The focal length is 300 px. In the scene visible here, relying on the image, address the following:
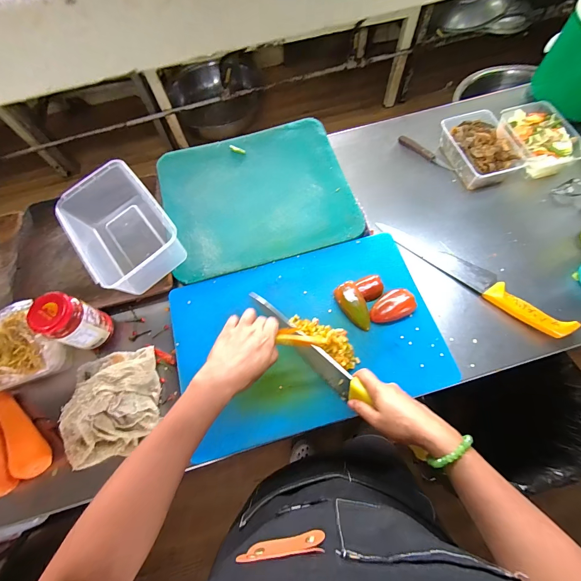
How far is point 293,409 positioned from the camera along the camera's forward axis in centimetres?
48.2

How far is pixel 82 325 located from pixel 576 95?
43.29 inches

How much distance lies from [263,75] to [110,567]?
7.613ft

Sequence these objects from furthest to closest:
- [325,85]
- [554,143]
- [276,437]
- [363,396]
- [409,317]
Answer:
[325,85]
[554,143]
[409,317]
[276,437]
[363,396]

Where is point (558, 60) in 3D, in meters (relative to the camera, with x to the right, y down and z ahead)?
(0.595, -0.511, 0.666)

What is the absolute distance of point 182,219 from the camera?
0.61 metres

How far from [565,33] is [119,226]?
1.03 m

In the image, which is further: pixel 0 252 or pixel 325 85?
pixel 325 85

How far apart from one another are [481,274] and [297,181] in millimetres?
404

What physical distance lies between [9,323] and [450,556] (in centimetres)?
66.7

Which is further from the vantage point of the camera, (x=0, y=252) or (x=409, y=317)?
(x=0, y=252)

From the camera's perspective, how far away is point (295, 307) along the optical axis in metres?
0.55

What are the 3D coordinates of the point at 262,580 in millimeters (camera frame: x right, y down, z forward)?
(-18, 186, 193)

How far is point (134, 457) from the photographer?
0.31m

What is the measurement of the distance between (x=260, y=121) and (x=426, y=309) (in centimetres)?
191.8

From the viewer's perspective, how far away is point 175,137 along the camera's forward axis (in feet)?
5.75

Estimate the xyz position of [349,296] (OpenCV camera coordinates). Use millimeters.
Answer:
(104, 11, 528)

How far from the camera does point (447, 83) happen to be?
6.100 ft

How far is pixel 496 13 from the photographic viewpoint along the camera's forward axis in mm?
1541

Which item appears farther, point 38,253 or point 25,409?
point 38,253

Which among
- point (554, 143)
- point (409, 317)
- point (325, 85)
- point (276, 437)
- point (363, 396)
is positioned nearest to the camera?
point (363, 396)

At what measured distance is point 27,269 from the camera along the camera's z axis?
24.08 inches

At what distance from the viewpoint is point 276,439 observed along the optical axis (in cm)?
47.2
